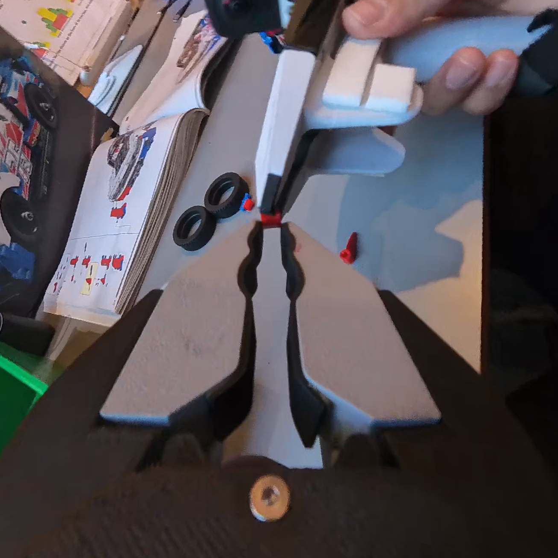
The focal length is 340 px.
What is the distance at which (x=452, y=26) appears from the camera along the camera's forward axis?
0.503 ft

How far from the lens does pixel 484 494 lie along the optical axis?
0.057 metres

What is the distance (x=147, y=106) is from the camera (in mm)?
484

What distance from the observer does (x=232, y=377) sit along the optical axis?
0.073 m

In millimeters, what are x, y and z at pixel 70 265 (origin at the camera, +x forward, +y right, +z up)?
(430, -264, 18)

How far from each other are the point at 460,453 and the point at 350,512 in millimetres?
24

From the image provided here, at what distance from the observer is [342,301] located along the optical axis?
92mm

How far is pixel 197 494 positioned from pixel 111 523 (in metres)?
0.012

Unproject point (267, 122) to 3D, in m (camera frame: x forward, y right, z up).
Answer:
(0.136, -0.005, 0.064)

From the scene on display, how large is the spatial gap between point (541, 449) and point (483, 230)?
0.157 m

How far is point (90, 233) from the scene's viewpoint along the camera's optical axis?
0.414 metres

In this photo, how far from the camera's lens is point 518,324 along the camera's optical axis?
0.743 m

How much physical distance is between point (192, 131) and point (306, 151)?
275 mm

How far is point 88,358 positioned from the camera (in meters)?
0.076

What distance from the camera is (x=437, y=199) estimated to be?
0.206 meters

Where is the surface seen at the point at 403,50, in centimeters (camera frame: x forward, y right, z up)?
(15.7, 5.9, 10.9)
